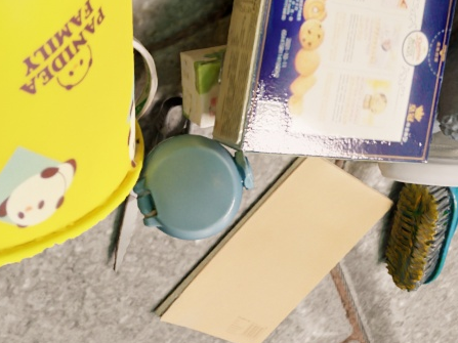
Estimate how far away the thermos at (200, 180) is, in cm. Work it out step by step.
Edge pixels: (144, 164), (238, 211)
True size parallel to the image plane ≈ 7.0 cm
Size in the image = √((238 - 144)² + (211 - 164)²) = 105 px
Focal length ≈ 940 px
Depth = focal length × true size / size in the image = 940 × 7.0 / 105 = 62.7 cm
